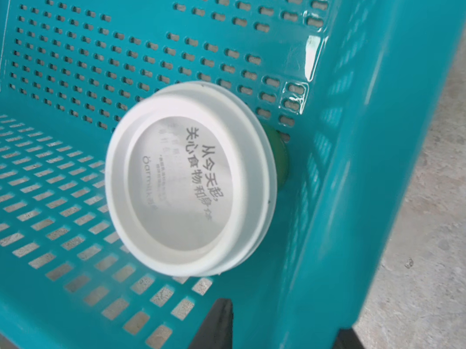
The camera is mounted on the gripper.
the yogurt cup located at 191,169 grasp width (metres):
0.071
